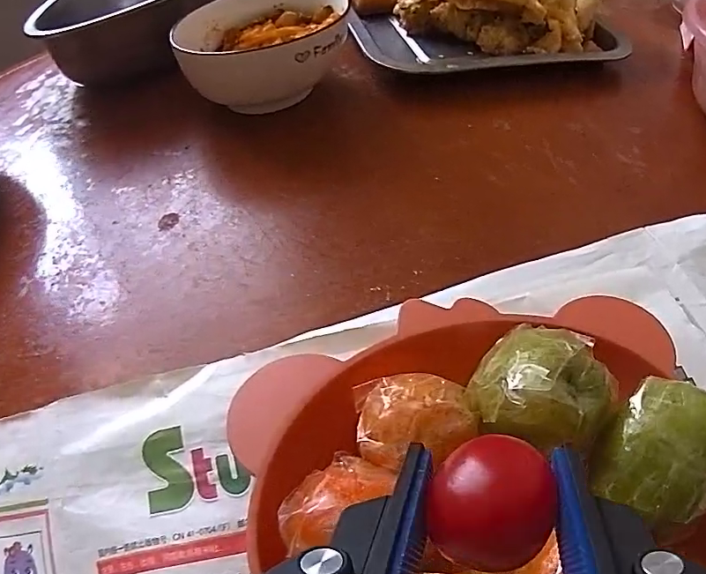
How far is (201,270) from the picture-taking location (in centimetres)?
25.1

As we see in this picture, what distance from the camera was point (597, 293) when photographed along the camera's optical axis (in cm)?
22.0

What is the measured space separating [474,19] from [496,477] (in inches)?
14.11

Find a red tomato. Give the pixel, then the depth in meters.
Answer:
(490,516), 0.095 meters

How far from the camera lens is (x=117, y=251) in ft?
0.874

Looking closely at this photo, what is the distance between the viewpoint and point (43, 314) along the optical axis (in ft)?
0.804

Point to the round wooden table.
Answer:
(358, 194)

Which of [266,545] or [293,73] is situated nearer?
[266,545]

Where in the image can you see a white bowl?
(261, 53)

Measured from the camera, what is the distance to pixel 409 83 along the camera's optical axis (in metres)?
0.345

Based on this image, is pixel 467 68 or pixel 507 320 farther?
pixel 467 68

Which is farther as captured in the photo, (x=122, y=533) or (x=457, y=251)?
(x=457, y=251)

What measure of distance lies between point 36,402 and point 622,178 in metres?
0.320

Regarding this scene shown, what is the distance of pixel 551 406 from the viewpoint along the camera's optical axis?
0.460 ft

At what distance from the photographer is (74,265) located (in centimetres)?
26.4

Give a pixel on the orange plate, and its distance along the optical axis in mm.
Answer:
(278, 476), 157 mm

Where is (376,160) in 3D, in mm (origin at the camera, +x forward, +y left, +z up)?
(292, -11, 68)

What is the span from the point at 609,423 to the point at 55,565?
0.668ft

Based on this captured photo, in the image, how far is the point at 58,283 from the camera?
25.7 centimetres

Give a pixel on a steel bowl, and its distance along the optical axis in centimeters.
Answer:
(129, 9), 31.1 centimeters

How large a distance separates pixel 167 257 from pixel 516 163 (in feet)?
0.621

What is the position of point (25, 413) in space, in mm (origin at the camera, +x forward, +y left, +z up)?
(202, 147, -49)
